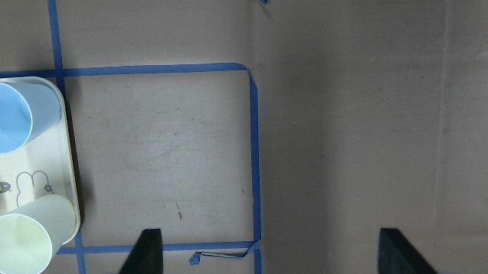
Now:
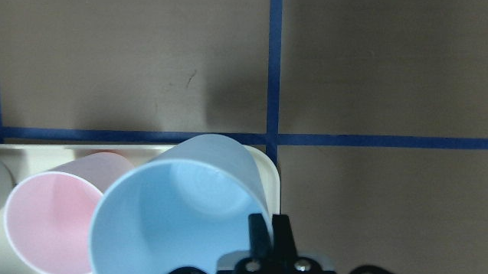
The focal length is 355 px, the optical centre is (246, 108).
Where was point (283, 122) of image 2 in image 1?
[65, 60]
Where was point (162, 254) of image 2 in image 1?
out of view
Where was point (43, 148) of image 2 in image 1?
out of view
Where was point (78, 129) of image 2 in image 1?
out of view
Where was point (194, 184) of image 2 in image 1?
out of view
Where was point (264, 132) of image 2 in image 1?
[54, 68]
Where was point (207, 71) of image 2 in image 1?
[8, 27]
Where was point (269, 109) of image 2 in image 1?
[54, 51]
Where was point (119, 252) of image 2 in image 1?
out of view
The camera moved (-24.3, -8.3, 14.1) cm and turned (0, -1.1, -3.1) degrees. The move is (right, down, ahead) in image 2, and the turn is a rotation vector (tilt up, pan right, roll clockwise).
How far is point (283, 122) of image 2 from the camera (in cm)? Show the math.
Match in image 1: (65, 60)
Lens distortion: small
Without the rotation = (65, 60) rotated by (0, 1.1, 3.1) degrees = (76, 51)
Disparity in x = 76 - 283 = -207 px
Pixels from centre = 76 - 246 = -170 px
Depth = (focal length * move right - pixels from centre * move ahead) / disparity = (355 * (-24.3) - (-170) * 14.1) / (-207) = (-8626.5 - (-2397)) / (-207) = -6229.5 / (-207) = 30.1 cm
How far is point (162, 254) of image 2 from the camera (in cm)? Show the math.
Match in image 1: out of view, so can't triangulate
Depth: about 19.2 cm
